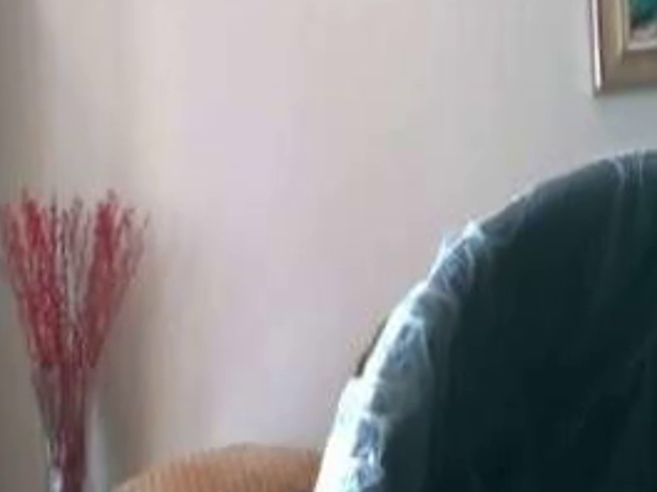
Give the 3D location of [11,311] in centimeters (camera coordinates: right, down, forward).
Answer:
(-93.8, 14.5, 233.1)

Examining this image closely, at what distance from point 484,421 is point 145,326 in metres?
2.15

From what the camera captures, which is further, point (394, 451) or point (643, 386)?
point (643, 386)

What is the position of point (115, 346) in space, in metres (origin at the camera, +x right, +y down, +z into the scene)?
(-0.614, 0.218, 2.291)

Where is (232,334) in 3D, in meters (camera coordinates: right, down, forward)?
(-0.272, 0.188, 2.263)

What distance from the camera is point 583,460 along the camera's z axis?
0.23 metres

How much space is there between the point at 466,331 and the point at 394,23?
7.052ft

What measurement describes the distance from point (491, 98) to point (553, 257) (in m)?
2.11

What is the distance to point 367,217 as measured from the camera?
89.03 inches

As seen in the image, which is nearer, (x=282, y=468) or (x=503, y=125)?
(x=282, y=468)

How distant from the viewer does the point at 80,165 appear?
7.675 ft

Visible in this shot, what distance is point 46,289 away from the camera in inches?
82.82

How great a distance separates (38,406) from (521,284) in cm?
230.4

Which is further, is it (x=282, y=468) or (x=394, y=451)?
(x=282, y=468)

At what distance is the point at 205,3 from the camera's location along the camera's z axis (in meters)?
2.34

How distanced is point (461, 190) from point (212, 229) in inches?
27.31

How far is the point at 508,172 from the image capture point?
218.9cm

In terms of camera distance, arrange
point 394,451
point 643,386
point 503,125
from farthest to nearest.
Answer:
point 503,125 → point 643,386 → point 394,451

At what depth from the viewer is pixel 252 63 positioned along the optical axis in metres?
2.32

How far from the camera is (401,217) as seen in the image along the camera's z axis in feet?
7.40

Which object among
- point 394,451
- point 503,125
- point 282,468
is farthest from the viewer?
point 503,125

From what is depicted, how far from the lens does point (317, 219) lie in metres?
2.27

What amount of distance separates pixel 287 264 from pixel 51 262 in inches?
25.22
